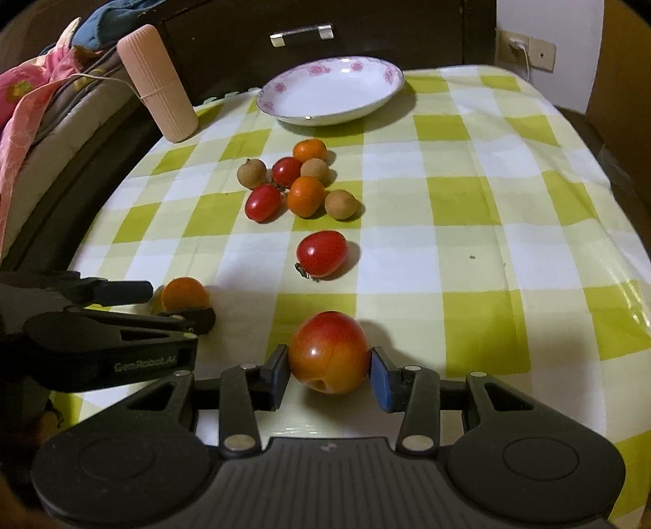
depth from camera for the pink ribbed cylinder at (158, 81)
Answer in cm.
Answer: 28.9cm
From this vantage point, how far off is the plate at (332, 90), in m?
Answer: 0.356m
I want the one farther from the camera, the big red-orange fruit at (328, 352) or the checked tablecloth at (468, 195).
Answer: the checked tablecloth
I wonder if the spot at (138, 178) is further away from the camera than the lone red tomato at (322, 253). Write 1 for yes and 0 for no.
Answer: 1
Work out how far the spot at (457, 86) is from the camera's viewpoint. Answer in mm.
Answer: 315mm
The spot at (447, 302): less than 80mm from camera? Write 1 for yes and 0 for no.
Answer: 0
